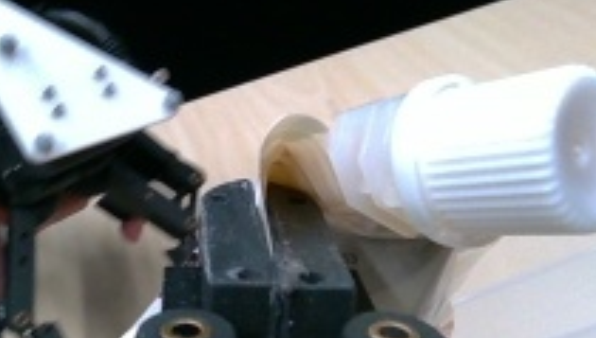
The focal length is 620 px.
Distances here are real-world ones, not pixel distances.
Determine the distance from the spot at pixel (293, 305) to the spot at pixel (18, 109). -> roughly 155 mm
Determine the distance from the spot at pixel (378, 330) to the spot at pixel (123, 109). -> roughly 159 mm
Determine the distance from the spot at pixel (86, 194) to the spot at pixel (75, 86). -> roughly 76 mm
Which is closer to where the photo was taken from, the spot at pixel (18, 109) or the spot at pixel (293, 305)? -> the spot at pixel (293, 305)
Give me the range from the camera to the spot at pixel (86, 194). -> roughly 267 mm
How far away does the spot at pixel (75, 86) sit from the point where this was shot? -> roughly 205 mm
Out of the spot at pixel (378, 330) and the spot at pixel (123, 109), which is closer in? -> the spot at pixel (378, 330)
